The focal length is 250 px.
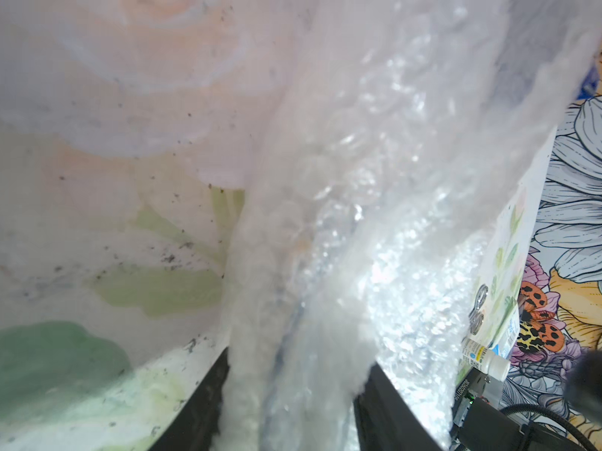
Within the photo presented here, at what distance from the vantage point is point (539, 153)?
0.369m

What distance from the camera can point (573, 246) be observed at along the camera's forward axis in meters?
0.480

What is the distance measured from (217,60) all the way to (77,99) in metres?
0.042

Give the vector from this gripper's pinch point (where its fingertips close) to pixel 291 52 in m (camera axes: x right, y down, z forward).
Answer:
(-0.003, -0.112, 0.002)

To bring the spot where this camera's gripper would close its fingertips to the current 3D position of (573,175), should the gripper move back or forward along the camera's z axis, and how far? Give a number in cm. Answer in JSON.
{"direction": "forward", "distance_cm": 36.0}

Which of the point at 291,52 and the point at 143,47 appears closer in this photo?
the point at 143,47

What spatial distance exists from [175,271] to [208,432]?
0.163ft

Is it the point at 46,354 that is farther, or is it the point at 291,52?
the point at 291,52

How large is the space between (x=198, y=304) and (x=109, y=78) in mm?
76

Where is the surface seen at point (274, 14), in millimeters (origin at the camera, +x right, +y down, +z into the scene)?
(-10, -73, 92)

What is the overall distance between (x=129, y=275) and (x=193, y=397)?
0.139 ft

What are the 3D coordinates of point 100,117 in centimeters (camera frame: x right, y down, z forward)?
(-5.7, -2.9, 7.0)

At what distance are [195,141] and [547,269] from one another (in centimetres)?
69.3

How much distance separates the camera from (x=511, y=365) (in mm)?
605

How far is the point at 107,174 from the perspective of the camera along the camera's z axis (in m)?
0.074

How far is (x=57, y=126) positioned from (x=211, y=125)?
0.041m

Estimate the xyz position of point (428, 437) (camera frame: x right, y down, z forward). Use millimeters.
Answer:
(31, 47, 62)

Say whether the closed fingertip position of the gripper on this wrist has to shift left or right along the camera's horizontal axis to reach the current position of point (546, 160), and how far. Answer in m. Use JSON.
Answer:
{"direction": "right", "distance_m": 0.397}

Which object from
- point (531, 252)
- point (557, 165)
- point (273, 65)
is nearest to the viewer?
point (273, 65)

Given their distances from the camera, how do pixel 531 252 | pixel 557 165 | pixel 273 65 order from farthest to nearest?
1. pixel 531 252
2. pixel 557 165
3. pixel 273 65

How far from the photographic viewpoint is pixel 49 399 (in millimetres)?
79

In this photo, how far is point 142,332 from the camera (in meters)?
0.091

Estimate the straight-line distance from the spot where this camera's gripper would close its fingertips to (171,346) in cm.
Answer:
4.9

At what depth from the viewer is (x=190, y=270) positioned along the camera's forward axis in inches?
3.76

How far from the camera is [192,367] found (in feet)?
0.345

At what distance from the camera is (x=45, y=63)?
6.1cm
